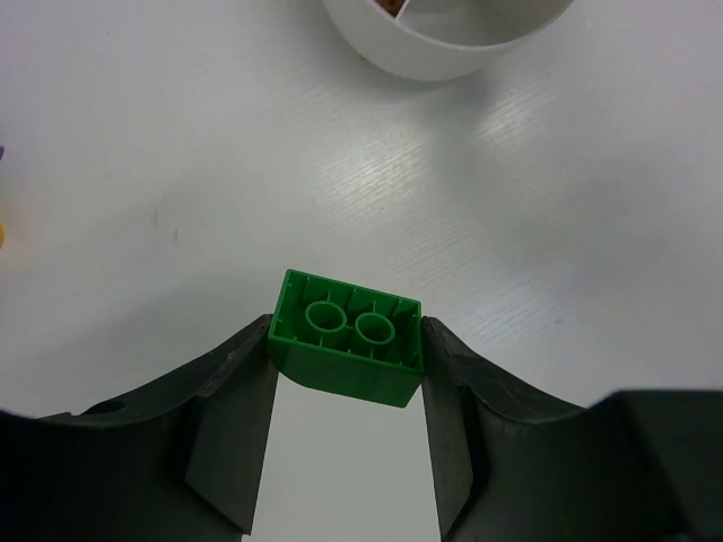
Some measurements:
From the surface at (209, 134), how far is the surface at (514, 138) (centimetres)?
approximately 21.9 cm
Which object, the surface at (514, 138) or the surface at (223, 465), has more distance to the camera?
the surface at (514, 138)
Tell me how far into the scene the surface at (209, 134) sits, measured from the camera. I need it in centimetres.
approximately 29.5 cm
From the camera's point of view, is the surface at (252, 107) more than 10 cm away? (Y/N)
Y
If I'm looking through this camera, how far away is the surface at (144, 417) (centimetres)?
approximately 6.5 cm
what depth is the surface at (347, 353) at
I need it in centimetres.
approximately 12.6 cm
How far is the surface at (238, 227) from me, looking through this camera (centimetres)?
approximately 30.8 cm
